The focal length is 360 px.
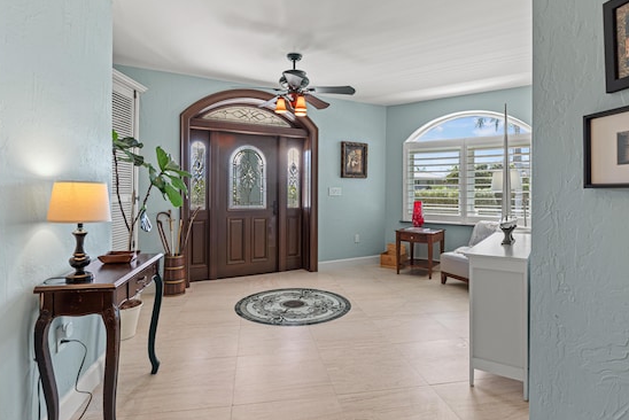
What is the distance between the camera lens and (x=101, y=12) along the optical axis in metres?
2.40

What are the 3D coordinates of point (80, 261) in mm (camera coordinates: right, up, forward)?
(-1154, -251, 1810)

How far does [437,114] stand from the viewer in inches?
216

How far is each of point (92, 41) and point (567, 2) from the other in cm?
252

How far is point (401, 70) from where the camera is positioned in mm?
4218

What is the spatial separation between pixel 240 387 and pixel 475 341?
1508 millimetres

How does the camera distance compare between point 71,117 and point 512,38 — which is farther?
point 512,38

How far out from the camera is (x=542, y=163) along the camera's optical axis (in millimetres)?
1125

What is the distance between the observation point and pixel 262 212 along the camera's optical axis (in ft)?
17.3

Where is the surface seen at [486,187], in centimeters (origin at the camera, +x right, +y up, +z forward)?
(245, 32, 514)

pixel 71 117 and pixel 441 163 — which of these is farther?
pixel 441 163

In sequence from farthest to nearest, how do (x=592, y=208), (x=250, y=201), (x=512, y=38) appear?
(x=250, y=201), (x=512, y=38), (x=592, y=208)

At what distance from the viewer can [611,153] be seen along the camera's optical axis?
0.92 metres

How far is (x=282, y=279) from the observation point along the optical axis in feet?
16.5

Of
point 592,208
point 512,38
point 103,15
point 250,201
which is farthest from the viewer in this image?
point 250,201

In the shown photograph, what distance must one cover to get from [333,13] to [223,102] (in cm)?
238

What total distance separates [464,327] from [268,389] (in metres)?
1.90

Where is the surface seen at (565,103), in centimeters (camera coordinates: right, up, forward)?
(74, 31, 104)

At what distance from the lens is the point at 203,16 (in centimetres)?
294

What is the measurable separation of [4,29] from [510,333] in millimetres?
2940

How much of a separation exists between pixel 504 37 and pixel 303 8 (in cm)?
190

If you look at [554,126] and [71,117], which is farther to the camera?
[71,117]

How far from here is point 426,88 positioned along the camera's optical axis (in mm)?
4962
